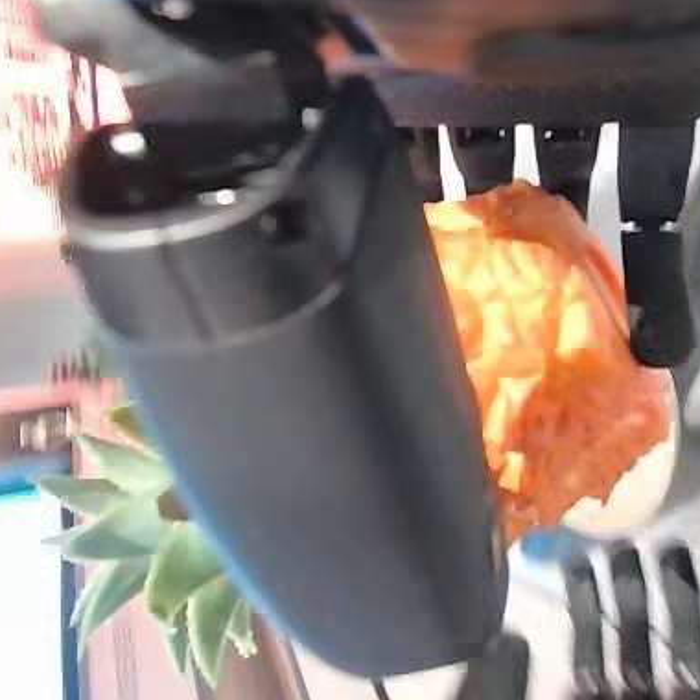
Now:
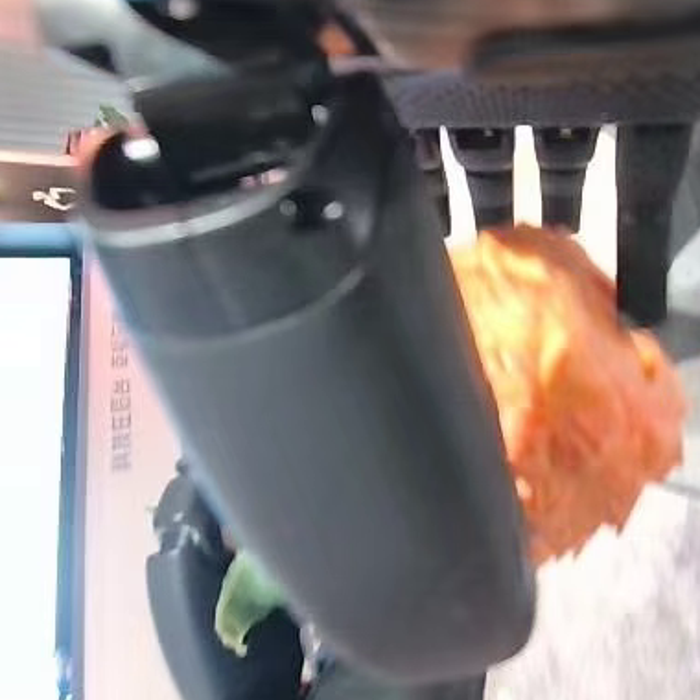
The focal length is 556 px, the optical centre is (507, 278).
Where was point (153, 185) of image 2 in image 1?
on the gripper
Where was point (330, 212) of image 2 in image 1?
moved
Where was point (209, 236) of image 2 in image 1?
moved
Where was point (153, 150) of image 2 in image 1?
on the gripper
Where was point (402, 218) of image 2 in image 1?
on the gripper
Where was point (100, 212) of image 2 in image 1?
on the gripper
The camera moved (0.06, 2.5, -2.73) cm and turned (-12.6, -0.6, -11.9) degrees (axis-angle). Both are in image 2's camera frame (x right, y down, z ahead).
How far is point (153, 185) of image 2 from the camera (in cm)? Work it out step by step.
Same point in image 1: it moves with the camera, so can't triangulate
Depth ≈ 5.0 cm
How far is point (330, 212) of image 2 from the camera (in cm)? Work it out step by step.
Same point in image 1: it moved, so can't triangulate
Depth ≈ 4.8 cm
